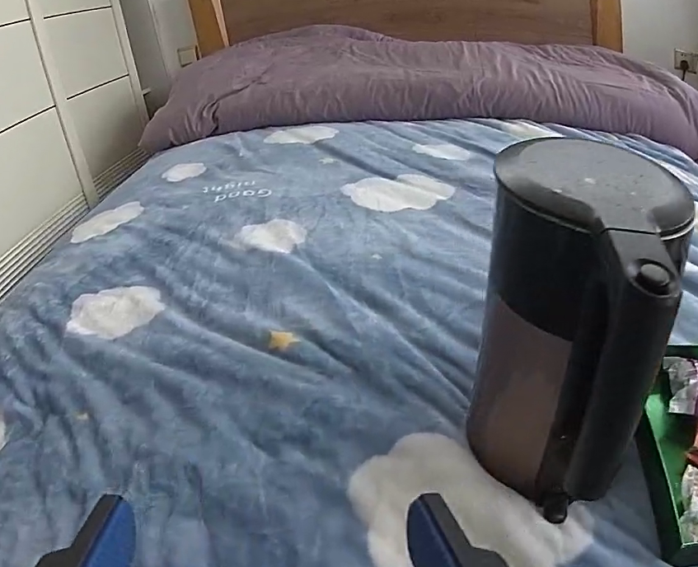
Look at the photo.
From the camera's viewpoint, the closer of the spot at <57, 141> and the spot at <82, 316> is the spot at <82, 316>.
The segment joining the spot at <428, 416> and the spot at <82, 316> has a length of 476 mm.
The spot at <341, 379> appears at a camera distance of 469 mm.
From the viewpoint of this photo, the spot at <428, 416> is 421 mm away.
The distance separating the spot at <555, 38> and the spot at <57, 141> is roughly 1683 mm.
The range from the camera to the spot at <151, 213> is 890 mm.
